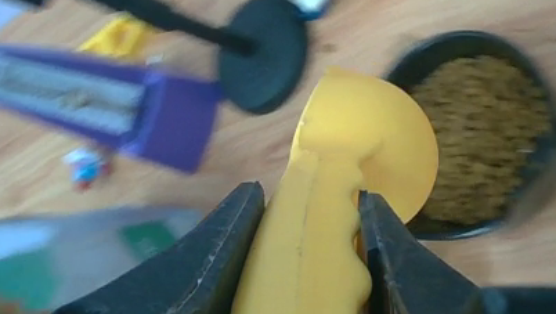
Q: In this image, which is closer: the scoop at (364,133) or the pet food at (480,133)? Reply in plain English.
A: The scoop sits closer.
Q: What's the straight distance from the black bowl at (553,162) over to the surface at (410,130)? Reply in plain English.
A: 0.166 m or so.
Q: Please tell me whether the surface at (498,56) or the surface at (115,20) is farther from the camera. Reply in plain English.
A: The surface at (115,20) is deeper.
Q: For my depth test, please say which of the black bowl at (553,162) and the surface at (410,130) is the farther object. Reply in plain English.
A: The black bowl at (553,162).
